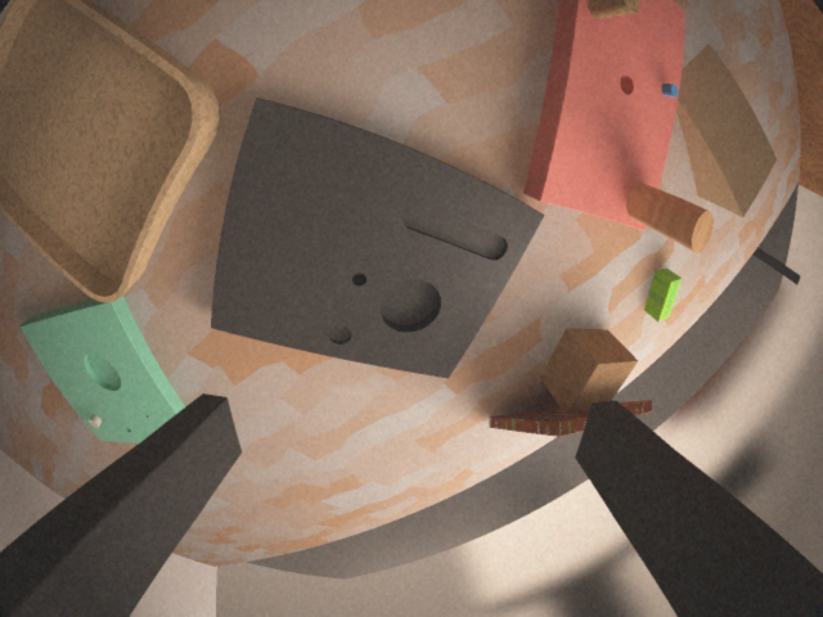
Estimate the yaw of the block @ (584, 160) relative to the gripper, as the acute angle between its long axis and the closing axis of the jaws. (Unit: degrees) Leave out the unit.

82

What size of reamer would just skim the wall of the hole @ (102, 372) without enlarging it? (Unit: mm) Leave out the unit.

46

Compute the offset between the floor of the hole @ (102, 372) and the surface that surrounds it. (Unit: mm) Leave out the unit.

7

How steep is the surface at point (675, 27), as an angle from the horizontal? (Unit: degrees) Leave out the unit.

0

